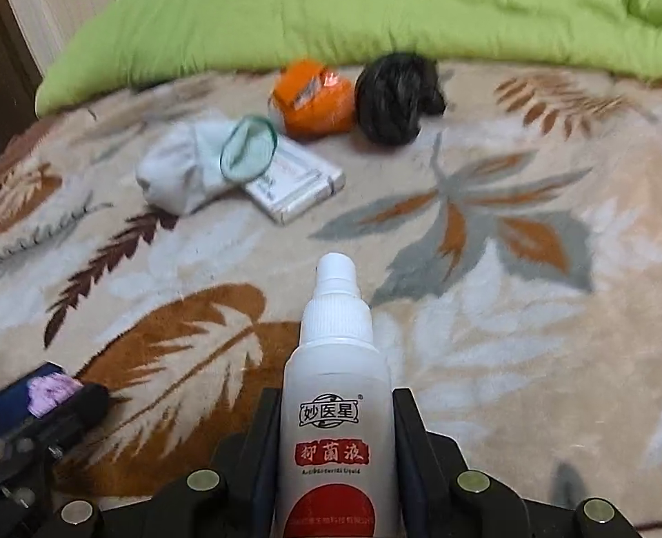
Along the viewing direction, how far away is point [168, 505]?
67 mm

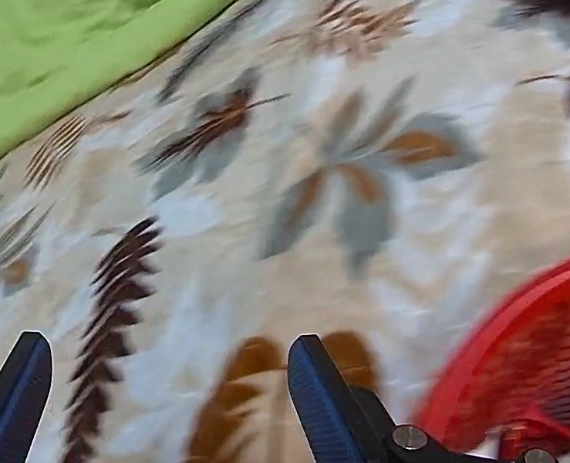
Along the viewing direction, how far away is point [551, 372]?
200 mm

